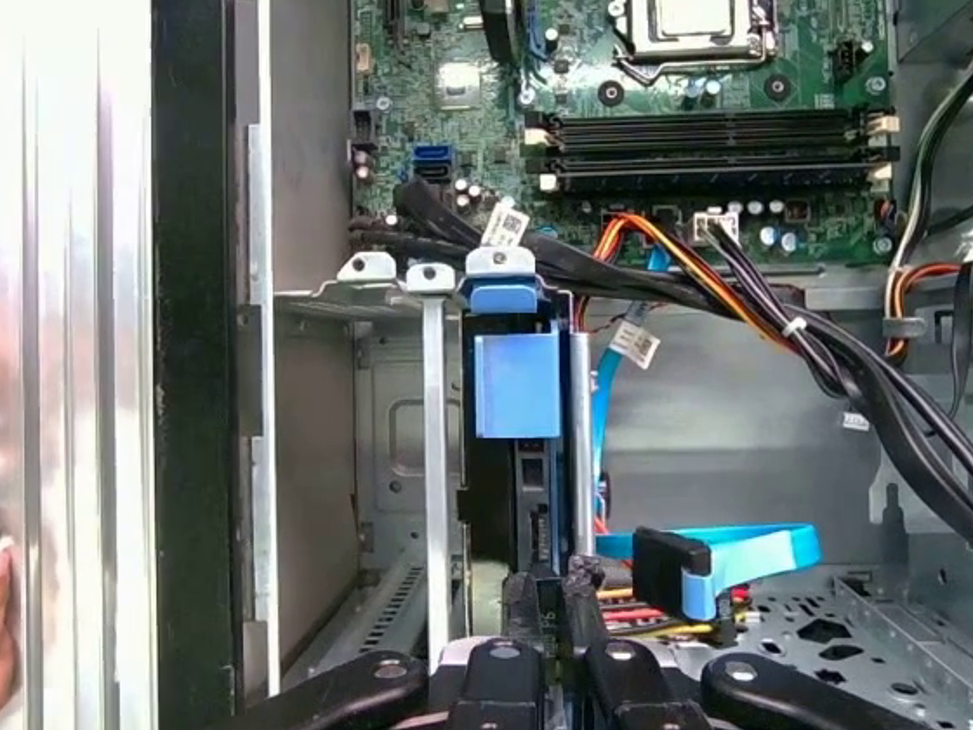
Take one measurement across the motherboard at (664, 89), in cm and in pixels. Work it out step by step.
Real span ≈ 24.3 cm
Opposite edges: (355, 89), (890, 89)
Span in pixels = 890 - 355 = 535 px
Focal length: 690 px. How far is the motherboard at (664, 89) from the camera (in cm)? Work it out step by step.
Depth = focal length × real span / span in pixels = 690 × 24.3 / 535 = 31.3 cm
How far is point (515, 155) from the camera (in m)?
0.315
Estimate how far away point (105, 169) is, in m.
0.346
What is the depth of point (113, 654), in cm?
34.2
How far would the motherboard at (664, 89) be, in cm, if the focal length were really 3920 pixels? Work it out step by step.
Depth = focal length × real span / span in pixels = 3920 × 24.3 / 535 = 178.0 cm
